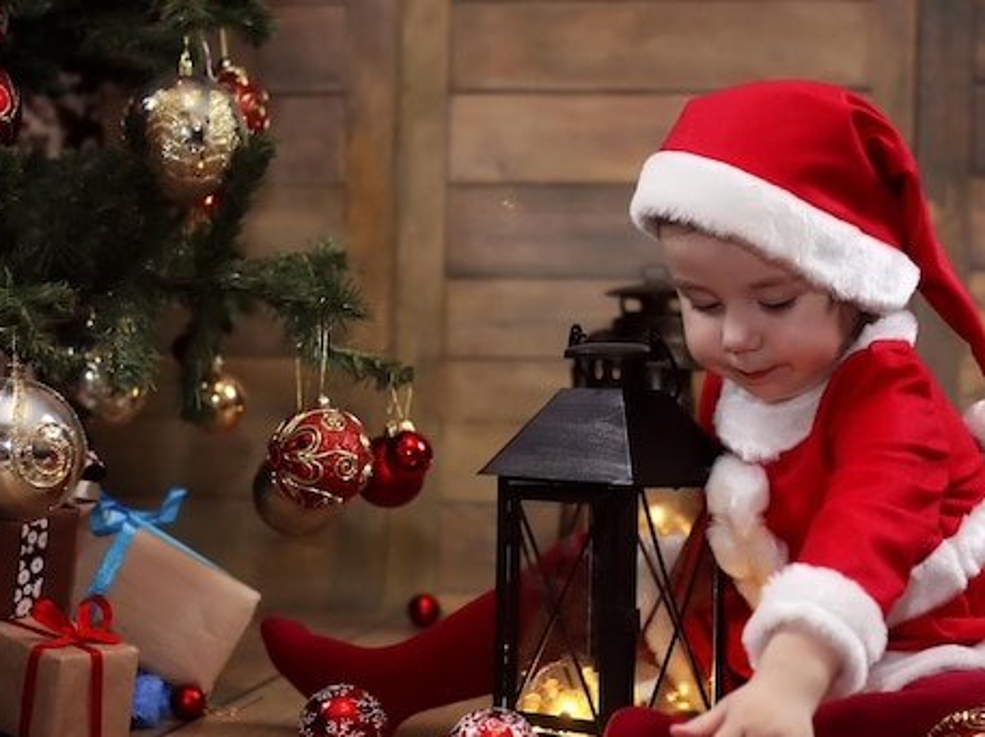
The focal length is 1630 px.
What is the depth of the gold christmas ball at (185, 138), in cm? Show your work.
Opposite edges: (149, 86), (220, 185)
Actual size ≈ 13.4 cm
Apparent size = √((220 − 149)² + (185 − 86)²) = 122 px
Depth = focal length × actual size ÷ apparent size = 1630 × 13.4 ÷ 122 = 179.0 cm
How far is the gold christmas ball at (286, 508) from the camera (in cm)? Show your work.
Opposite edges: (253, 476), (328, 524)
Actual size ≈ 11.0 cm
Apparent size = √((328 − 253)² + (524 − 476)²) = 89 px
Depth = focal length × actual size ÷ apparent size = 1630 × 11.0 ÷ 89 = 201.5 cm
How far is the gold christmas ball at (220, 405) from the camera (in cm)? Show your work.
Opposite edges: (222, 372), (222, 430)
Actual size ≈ 7.5 cm
Apparent size = 430 − 372 = 58 px
Depth = focal length × actual size ÷ apparent size = 1630 × 7.5 ÷ 58 = 210.8 cm
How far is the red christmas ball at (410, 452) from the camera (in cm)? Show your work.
Opposite edges: (410, 428), (410, 475)
Actual size ≈ 5.6 cm
Apparent size = 475 − 428 = 47 px
Depth = focal length × actual size ÷ apparent size = 1630 × 5.6 ÷ 47 = 194.2 cm
